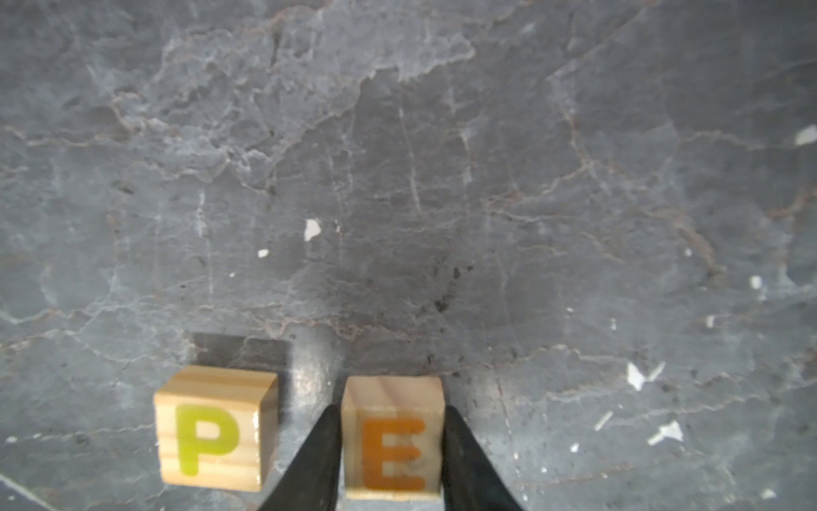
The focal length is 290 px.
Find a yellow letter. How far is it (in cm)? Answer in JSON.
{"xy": [194, 446], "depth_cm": 8.3}
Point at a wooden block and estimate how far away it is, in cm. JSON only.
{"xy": [217, 407], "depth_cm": 8.0}
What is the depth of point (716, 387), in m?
0.093
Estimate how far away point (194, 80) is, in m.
0.076
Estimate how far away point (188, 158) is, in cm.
8.0
